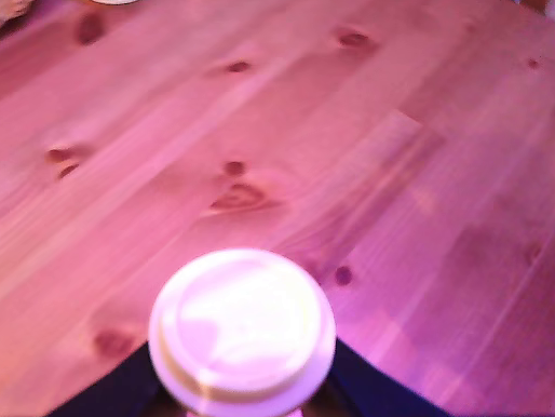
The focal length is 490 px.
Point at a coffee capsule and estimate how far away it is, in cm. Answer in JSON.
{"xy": [242, 337], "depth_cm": 8.4}
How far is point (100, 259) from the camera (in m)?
0.320
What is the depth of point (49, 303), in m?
0.304
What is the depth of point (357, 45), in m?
0.436
